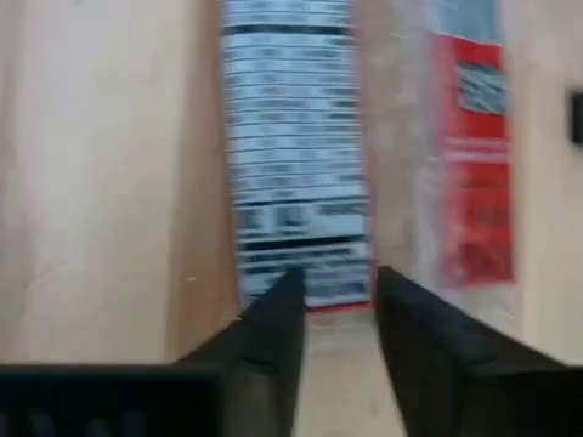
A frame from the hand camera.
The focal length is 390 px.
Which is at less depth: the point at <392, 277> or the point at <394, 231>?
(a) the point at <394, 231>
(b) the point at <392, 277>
(b) the point at <392, 277>
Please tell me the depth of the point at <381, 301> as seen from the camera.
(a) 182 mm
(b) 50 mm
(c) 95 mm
(c) 95 mm
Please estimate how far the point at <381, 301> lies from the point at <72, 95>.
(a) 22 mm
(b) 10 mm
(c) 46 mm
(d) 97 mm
(d) 97 mm
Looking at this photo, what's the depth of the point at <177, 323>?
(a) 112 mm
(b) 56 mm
(a) 112 mm
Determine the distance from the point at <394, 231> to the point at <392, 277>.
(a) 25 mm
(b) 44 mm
(b) 44 mm
